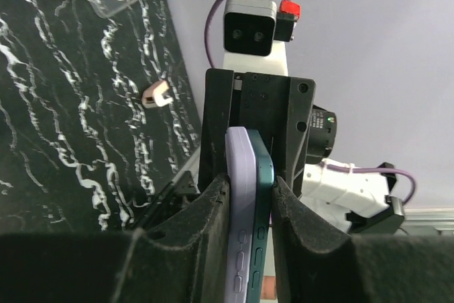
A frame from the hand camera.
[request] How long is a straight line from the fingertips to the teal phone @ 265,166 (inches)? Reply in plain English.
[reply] The teal phone @ 265,166 is 0.8 in away.
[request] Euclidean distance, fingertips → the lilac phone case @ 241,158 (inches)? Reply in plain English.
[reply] 0.8 in, roughly.
